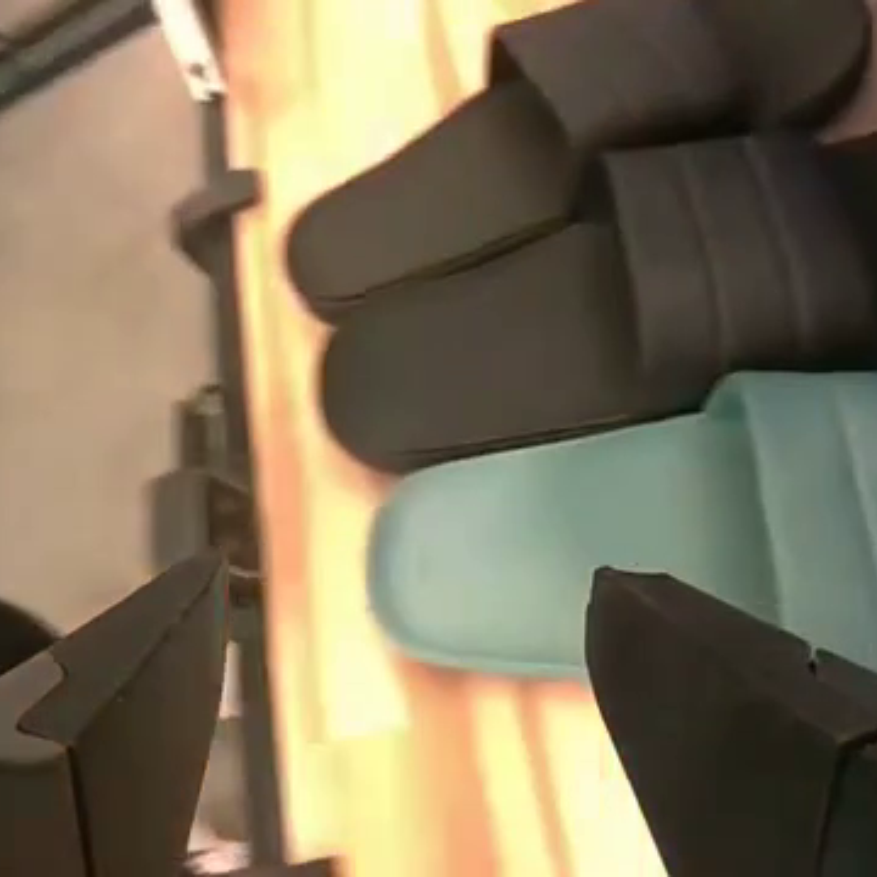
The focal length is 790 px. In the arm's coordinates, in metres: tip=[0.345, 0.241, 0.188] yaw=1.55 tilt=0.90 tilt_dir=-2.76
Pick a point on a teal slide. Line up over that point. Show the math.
Teal slide: pixel (766, 515)
Spot straight below the gripper: (604, 716)
Error right in the image: about 0.056 m
Error up in the image: about 0.046 m
Image right, in the arm's axes = (cos(yaw), sin(yaw)) = (cos(1.55), sin(1.55)) = (0.021, 1.000)
Image up, in the arm's axes = (-sin(yaw), cos(yaw)) = (-1.000, 0.021)
Move = error right * image right + error up * image up = 0.056 * (0.021, 1.000) + 0.046 * (-1.000, 0.021) = (-0.045, 0.057) m
Target = tip + move = (0.345, 0.241) + (-0.045, 0.057) = (0.300, 0.298) m
Distance to move = sqrt((-0.045)^2 + 0.057^2) = 0.073 m
Lined up to begin with (within 0.02 m)? 0.073 >= 0.02, so no
